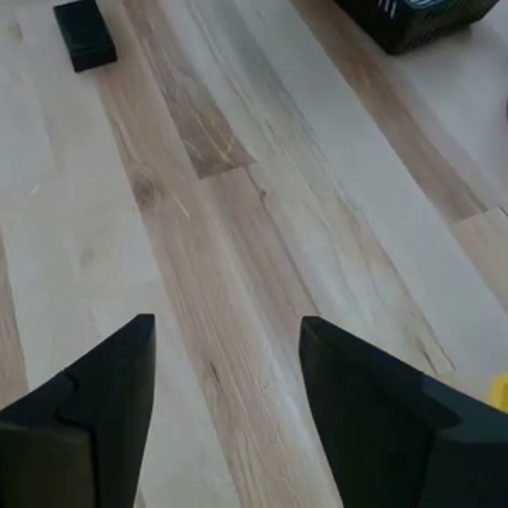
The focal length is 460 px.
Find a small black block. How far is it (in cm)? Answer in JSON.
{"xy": [82, 27], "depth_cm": 35.1}
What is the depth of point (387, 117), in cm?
31.9
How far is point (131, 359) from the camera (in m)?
0.080
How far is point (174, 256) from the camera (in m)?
0.278
